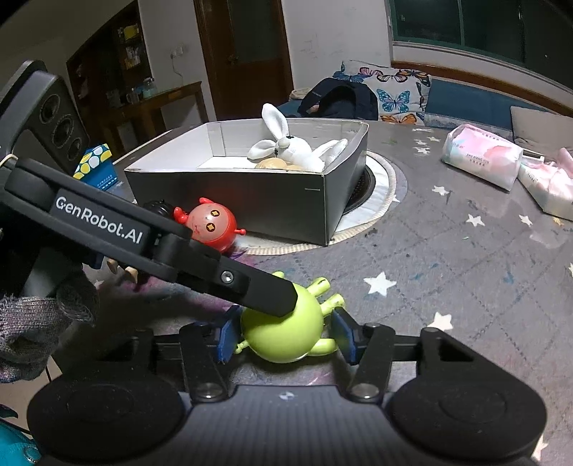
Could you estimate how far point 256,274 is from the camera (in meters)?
0.124

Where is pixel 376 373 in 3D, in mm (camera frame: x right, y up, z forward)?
(25, -34, 64)

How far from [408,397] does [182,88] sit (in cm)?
266.7

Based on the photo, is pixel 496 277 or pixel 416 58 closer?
pixel 496 277

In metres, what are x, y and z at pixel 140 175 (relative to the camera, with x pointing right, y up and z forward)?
(-0.181, 0.091, 0.288)

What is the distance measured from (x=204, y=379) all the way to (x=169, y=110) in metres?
3.163

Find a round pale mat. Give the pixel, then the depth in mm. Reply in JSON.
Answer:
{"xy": [384, 186], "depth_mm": 315}

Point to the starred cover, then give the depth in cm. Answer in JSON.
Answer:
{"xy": [447, 251], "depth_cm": 21.5}

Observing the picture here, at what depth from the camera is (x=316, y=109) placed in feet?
4.109

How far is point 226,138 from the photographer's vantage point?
0.429m

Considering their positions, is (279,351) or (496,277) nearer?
(279,351)

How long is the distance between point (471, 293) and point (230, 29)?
9.480ft

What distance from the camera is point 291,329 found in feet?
0.446

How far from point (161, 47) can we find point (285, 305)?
312.6cm

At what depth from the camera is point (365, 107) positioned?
1162mm

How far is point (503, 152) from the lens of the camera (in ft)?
0.861

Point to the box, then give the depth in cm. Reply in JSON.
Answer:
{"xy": [269, 204], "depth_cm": 23.7}

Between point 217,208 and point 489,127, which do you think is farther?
point 489,127

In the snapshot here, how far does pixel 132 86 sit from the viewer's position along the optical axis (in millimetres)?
2550

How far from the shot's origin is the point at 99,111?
10.012 feet
